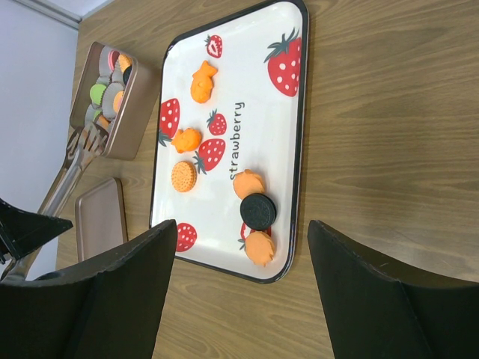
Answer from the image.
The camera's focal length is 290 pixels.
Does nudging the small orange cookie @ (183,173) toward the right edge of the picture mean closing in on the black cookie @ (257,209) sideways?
yes
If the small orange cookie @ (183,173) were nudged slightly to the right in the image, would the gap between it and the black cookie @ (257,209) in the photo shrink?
yes
